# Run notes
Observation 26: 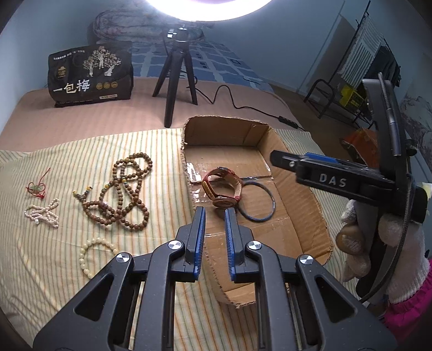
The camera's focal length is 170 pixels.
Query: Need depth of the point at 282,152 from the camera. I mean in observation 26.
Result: 17.0 cm from the camera.
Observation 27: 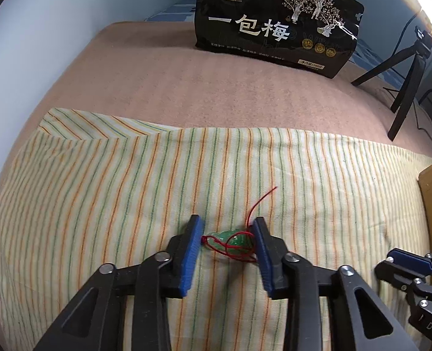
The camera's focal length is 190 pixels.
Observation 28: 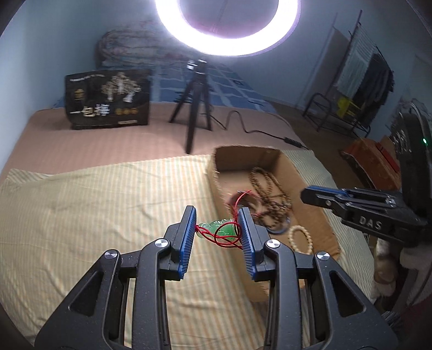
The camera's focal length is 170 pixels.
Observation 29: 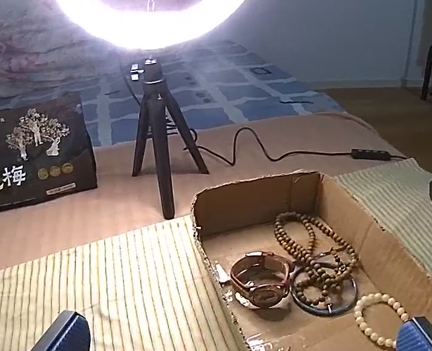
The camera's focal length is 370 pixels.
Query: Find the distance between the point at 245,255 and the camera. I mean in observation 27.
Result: About 11.0 cm.
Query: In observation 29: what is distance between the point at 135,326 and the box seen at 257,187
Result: 20.4 cm or so.
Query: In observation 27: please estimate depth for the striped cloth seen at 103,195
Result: The striped cloth seen at 103,195 sits about 11.8 cm away.
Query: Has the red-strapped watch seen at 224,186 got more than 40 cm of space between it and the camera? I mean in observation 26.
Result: No.
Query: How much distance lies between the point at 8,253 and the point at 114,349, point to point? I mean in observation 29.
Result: About 22.5 cm apart.
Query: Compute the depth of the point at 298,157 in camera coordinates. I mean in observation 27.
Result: It's 14.7 cm away.
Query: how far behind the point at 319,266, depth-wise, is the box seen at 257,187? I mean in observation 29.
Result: The box seen at 257,187 is 7.9 cm farther back.
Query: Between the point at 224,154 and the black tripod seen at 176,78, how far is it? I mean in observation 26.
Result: Roughly 17.4 cm in a straight line.
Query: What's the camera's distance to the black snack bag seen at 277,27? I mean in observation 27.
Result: It's about 18.4 cm away.
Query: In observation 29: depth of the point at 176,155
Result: The camera is 62.6 cm from the point at 176,155.
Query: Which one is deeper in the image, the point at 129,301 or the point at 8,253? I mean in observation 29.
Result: The point at 8,253, it's more distant.
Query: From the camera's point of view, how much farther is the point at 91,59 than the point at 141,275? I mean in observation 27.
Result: Roughly 14.3 cm.
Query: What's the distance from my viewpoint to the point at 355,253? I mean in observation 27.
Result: Roughly 11.1 cm.
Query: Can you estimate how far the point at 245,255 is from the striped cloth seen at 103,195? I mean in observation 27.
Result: They're about 10.6 cm apart.
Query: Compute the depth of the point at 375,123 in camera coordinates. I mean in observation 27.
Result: Somewhere near 19.8 cm.
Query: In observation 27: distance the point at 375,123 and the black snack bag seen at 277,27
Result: approx 20.1 cm
